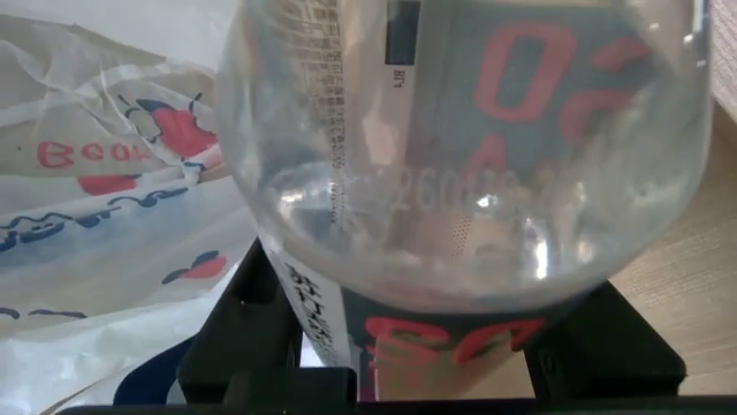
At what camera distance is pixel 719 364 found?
286 mm

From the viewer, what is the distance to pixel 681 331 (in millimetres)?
295

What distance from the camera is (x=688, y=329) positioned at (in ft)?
0.957

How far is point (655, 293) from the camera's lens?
301mm

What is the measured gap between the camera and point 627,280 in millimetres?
316

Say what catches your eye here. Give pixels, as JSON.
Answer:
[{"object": "bottle", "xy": [462, 173]}, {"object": "bag", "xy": [104, 197]}]

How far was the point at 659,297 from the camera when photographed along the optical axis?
0.300 m
